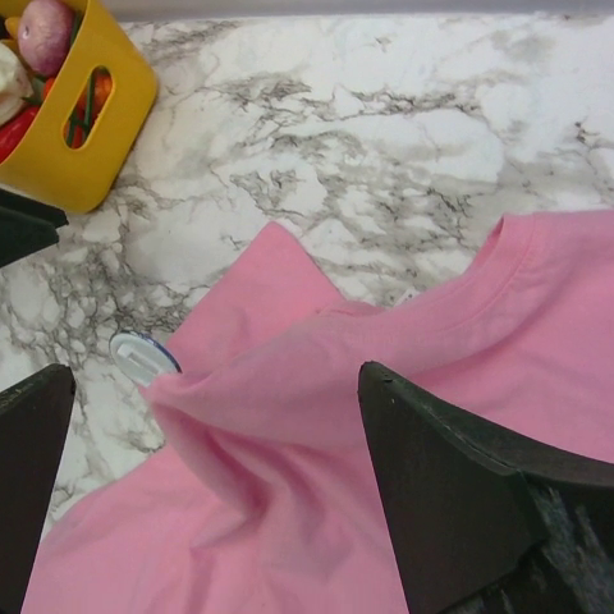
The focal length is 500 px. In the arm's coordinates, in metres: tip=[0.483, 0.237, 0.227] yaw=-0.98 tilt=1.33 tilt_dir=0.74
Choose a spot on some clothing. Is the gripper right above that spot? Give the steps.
Clothing: pixel (253, 514)
Where the gripper would land: (392, 455)
Gap right in the picture ≈ -0.087 m
Gap up in the picture ≈ -0.032 m
Picture right, in the arm's axes = (cos(yaw), sin(yaw)) = (cos(-0.98), sin(-0.98)) = (0.557, -0.830)
Picture up, in the arm's axes = (-sin(yaw), cos(yaw)) = (0.830, 0.557)
Move = gap right × picture right + gap up × picture up = -0.087 × (0.557, -0.830) + (-0.032) × (0.830, 0.557) = (-0.075, 0.054) m
Goal = tip + move = (0.483, 0.237) + (-0.075, 0.054) = (0.408, 0.291) m
Distance to move = √((-0.075)² + 0.054²) = 0.092 m
Lined up (within 0.02 m)? 0.092 ≥ 0.02, so no
